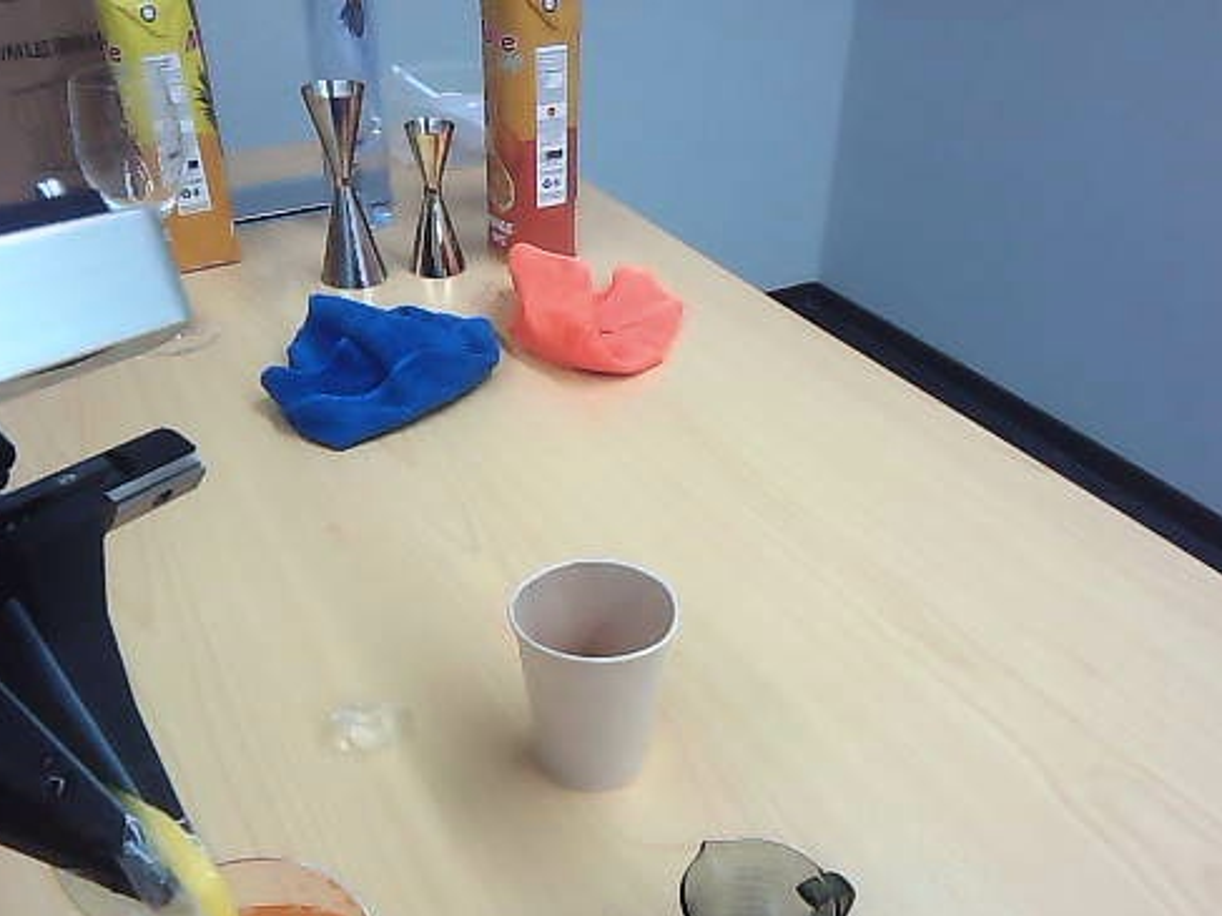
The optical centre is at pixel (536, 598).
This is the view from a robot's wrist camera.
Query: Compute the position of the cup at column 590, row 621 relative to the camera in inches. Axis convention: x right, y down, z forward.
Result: (1.0, 0.4, 21.7)
